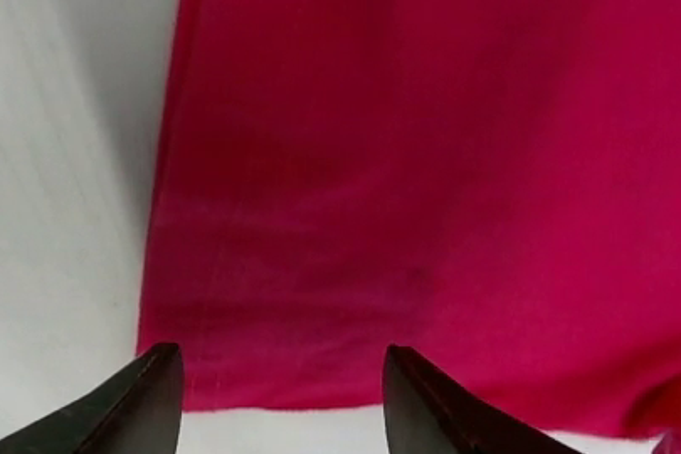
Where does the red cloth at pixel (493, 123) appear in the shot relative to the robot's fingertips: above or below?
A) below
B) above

B

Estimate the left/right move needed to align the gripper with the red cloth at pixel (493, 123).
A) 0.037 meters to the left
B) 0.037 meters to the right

B

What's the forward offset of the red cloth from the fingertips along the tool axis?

0.011 meters

